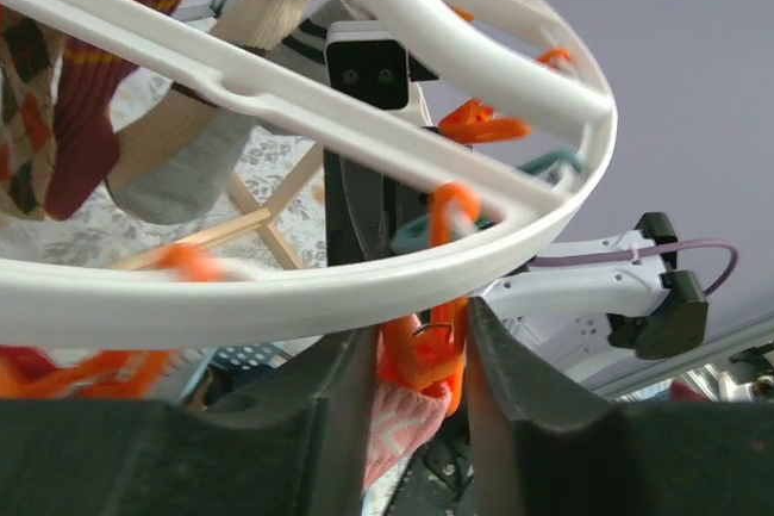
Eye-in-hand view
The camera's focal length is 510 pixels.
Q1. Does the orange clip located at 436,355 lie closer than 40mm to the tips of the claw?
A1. yes

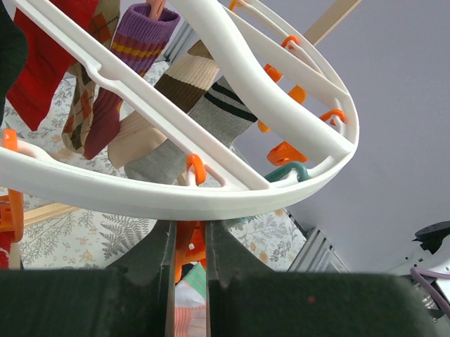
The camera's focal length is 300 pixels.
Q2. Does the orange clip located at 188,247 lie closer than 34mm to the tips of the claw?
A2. yes

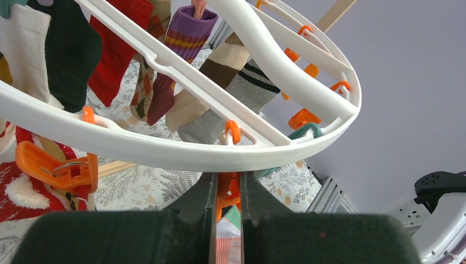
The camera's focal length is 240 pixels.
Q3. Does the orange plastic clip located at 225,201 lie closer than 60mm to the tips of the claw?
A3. yes

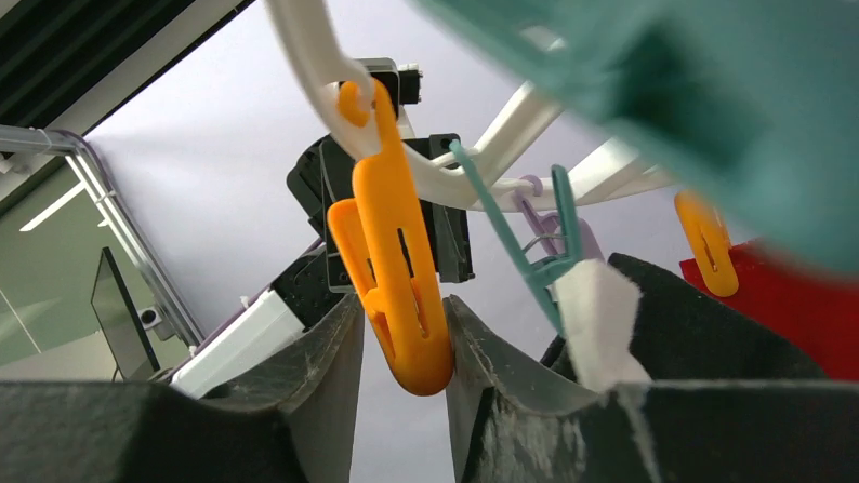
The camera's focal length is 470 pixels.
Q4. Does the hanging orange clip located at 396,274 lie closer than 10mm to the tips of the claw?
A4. no

